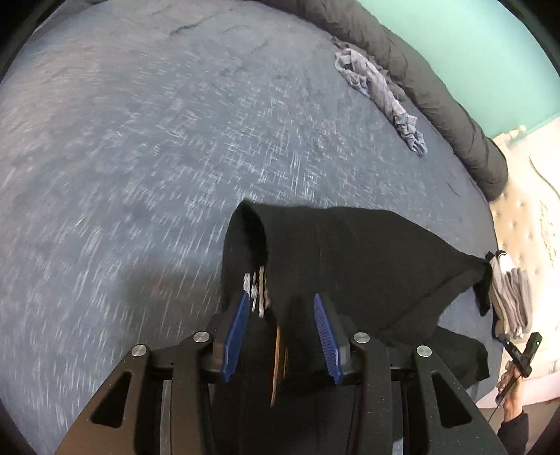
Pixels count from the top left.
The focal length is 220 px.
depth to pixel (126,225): 126mm
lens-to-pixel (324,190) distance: 227mm
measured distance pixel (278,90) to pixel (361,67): 276mm
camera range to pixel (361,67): 343mm
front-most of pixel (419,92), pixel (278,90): Pixel (278,90)
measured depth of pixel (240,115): 200mm
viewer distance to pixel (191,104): 174mm
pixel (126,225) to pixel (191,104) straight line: 137mm
